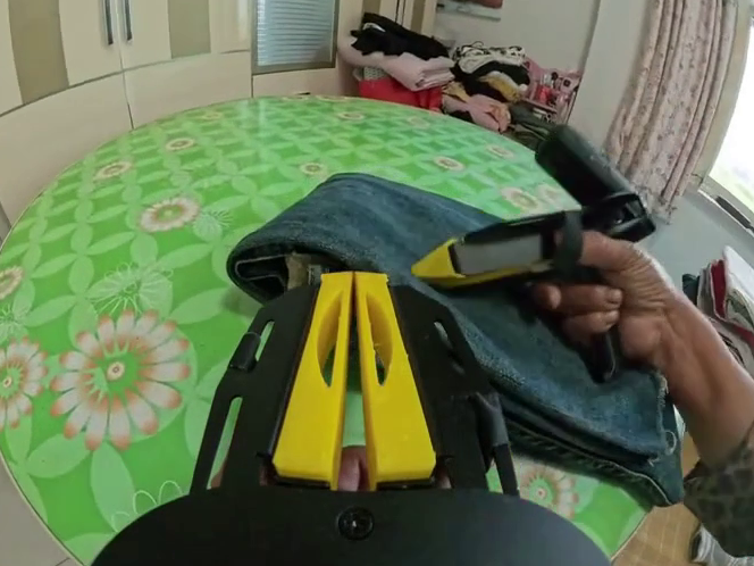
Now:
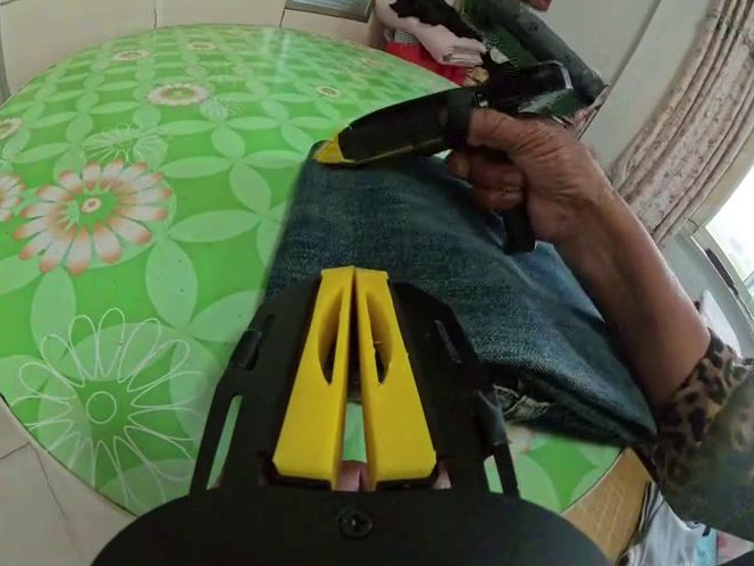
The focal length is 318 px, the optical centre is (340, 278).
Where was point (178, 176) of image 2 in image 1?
[190, 321]
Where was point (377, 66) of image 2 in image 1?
[355, 118]
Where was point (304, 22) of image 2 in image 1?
[274, 84]
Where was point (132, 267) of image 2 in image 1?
[172, 435]
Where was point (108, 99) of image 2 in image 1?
[102, 232]
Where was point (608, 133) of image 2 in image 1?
[593, 111]
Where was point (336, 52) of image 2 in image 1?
[312, 114]
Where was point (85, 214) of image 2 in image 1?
[113, 381]
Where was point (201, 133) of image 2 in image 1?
[201, 260]
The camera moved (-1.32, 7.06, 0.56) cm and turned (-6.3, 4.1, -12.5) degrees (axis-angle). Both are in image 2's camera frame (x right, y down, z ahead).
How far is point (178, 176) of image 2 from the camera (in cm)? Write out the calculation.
Match in image 1: (190, 321)
Lens distortion: too large to triangulate
Depth by eye ≈ 26.4 cm
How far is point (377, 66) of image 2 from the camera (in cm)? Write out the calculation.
Match in image 1: (355, 118)
Lens distortion: too large to triangulate
Depth by eye ≈ 78.2 cm
